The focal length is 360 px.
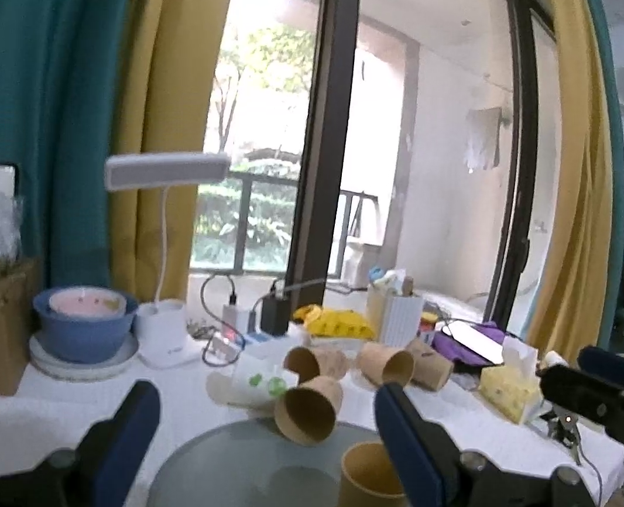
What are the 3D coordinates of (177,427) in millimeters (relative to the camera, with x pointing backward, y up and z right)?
(-355, -198, -151)

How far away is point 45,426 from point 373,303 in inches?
24.18

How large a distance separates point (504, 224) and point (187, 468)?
4.248ft

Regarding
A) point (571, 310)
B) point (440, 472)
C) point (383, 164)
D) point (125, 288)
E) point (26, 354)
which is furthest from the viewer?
point (383, 164)

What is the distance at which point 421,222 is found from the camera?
239.7 centimetres

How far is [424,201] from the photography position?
2359 mm

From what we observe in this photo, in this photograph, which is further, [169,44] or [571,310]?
[571,310]

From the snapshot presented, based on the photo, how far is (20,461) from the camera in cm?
21.4

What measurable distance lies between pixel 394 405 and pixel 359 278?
7.833 ft

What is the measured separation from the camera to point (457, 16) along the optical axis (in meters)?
1.582

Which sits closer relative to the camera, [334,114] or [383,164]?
[334,114]

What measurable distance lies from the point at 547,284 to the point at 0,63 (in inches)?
60.17

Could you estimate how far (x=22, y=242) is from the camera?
0.450 metres

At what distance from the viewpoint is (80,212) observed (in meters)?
0.464

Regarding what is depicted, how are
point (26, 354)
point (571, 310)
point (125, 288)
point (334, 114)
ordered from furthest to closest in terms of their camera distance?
1. point (571, 310)
2. point (334, 114)
3. point (125, 288)
4. point (26, 354)

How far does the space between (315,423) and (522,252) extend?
108.2 centimetres

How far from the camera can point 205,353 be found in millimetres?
564

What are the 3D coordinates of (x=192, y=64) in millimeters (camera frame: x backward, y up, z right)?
(-467, 291, -167)

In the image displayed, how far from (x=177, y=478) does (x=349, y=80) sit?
772 millimetres

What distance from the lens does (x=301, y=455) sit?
349mm

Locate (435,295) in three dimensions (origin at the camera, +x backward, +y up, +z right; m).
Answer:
(-2.471, -0.284, 0.897)

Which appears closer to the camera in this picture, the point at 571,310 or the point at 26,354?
the point at 26,354

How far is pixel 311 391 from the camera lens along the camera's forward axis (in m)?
0.408
